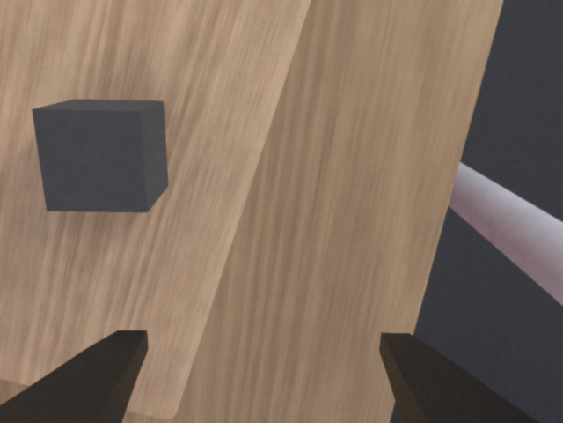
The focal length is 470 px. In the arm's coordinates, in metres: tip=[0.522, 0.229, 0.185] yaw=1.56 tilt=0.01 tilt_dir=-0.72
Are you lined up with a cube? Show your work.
Cube: pixel (102, 154)
Spot straight below the gripper: (269, 180)
Gap right in the picture: about -0.080 m
Gap up in the picture: about 0.024 m
Picture right, in the arm's axes = (cos(yaw), sin(yaw)) = (cos(1.56), sin(1.56)) = (0.011, 1.000)
Picture up, in the arm's axes = (-sin(yaw), cos(yaw)) = (-1.000, 0.011)
Move = gap right * picture right + gap up * picture up = -0.080 * (0.011, 1.000) + 0.024 * (-1.000, 0.011) = (-0.025, -0.080) m
Target = tip + move = (0.522, 0.229) + (-0.025, -0.080) = (0.497, 0.149) m
Distance to move = sqrt((-0.025)^2 + (-0.080)^2) = 0.084 m
Lined up (within 0.02 m)? 0.084 >= 0.02, so no
